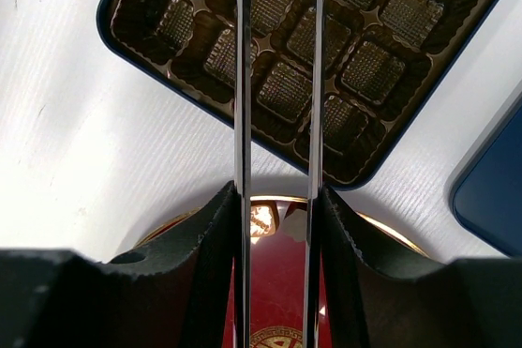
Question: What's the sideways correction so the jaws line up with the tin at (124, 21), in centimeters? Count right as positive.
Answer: -9.4

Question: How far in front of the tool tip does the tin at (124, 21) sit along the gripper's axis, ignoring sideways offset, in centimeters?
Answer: 11.5

